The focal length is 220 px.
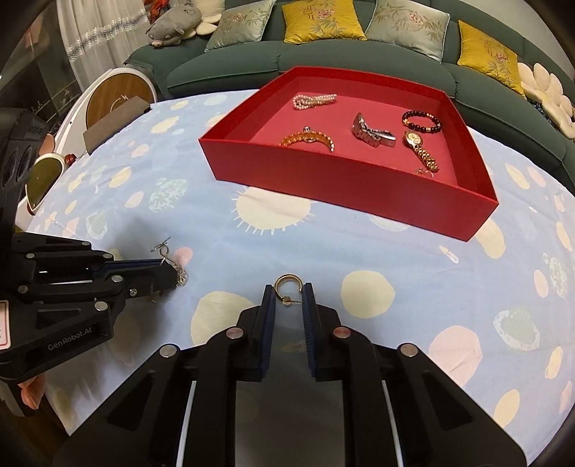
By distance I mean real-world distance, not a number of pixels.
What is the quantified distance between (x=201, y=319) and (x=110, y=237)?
15.6 centimetres

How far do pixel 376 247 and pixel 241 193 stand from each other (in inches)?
4.75

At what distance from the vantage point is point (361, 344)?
70mm

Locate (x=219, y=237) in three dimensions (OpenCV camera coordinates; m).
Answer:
(-0.053, 0.004, 0.168)

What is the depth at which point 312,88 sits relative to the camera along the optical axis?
0.30m

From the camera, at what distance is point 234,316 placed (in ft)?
0.43

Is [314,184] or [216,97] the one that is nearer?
[314,184]

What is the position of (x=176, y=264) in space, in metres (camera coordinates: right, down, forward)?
(-0.086, 0.025, 0.155)

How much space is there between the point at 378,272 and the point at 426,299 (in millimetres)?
39

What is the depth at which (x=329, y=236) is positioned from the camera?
0.16 m

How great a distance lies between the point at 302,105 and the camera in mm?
275

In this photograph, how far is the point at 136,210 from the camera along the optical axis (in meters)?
0.20

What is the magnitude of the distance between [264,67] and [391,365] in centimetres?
100.0

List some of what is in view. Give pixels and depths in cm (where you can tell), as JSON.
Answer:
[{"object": "desk", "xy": [359, 252], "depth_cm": 14.7}, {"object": "gold hoop earring", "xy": [286, 284]}]

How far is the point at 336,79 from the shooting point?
277mm

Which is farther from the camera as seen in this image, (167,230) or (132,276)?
(167,230)

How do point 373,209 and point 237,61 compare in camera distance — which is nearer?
point 373,209

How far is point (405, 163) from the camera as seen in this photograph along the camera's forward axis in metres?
0.20
